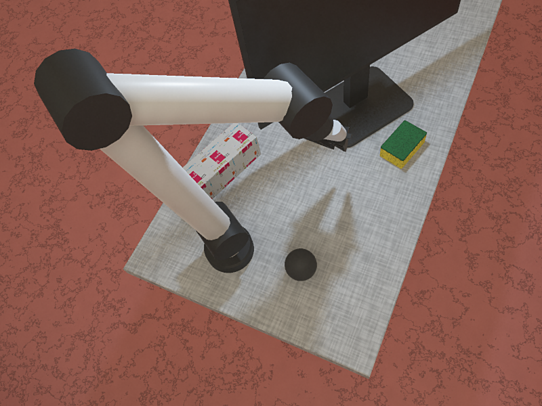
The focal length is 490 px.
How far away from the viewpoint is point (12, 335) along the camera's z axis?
1943 mm

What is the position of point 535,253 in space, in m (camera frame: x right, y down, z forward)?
(0.992, 0.189, 1.841)

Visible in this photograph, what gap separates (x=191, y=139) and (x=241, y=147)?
1231 millimetres

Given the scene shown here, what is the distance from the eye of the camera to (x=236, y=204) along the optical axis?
1.129 metres

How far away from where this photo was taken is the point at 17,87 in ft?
8.511

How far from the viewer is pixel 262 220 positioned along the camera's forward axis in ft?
3.614

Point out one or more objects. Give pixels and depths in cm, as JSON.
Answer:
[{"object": "ball", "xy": [301, 264], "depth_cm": 97.3}, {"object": "sponge", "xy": [402, 144], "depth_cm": 110.4}, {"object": "box", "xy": [223, 159], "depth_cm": 110.4}, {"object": "monitor", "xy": [338, 49], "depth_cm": 99.5}]

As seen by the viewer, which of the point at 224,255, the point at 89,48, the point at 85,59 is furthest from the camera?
the point at 89,48

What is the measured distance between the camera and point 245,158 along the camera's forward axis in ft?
3.754

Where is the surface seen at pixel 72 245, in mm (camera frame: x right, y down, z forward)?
(-852, 182, 2104)

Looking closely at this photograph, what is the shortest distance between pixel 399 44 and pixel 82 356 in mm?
1577

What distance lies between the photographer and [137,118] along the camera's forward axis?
1.933 feet

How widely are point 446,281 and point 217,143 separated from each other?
1.137 m

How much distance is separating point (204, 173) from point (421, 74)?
1.993 ft

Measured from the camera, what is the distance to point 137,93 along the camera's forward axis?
1.887 feet

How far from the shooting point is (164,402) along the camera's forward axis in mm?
1753

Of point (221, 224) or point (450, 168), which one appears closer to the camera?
point (221, 224)

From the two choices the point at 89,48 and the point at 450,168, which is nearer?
the point at 450,168
